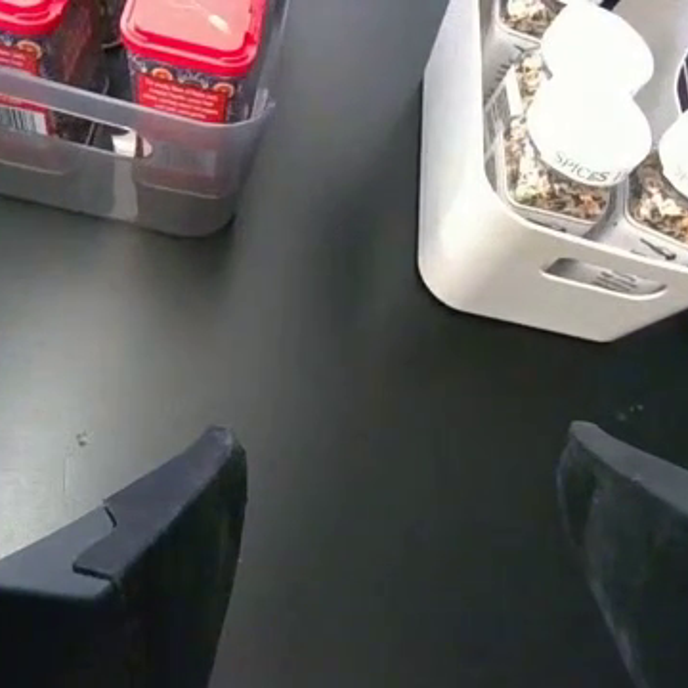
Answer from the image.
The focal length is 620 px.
(1) Should a rope on the white-capped spice jar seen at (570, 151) be pulled leftwards to centre it in the frame? Answer in JSON.
Solution: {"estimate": "yes"}
(2) Nudging the white-capped spice jar sideways with fingers on its left side in the camera's view: toward the gripper or away from the gripper? Answer in JSON.
Solution: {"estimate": "away from the gripper"}
